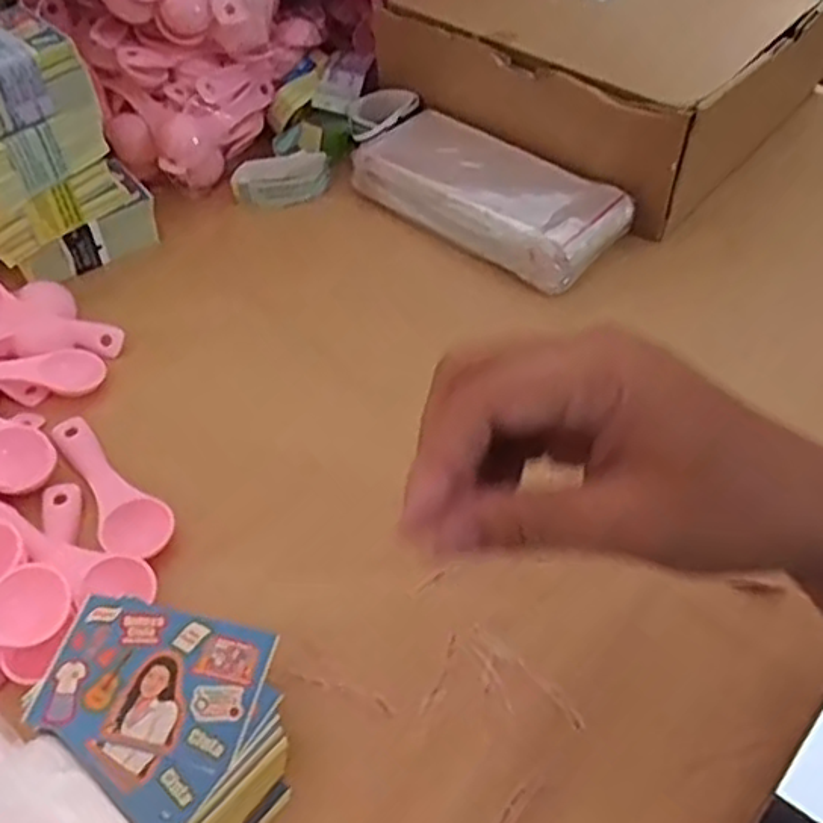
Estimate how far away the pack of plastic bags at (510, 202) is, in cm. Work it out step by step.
Edges: (363, 142), (596, 258)
Real size across the view ≈ 18.2 cm
Size in pixels = √((596 − 363)² + (258 − 142)²) = 260 px
Focal length ≈ 850 px
Depth = focal length × real size / size in pixels = 850 × 18.2 / 260 = 59.5 cm
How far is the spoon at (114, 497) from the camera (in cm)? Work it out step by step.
Edges: (51, 431), (166, 547)
Real size across the view ≈ 8.6 cm
Size in pixels = √((166 − 51)² + (547 − 431)²) = 163 px
Depth = focal length × real size / size in pixels = 850 × 8.6 / 163 = 44.8 cm
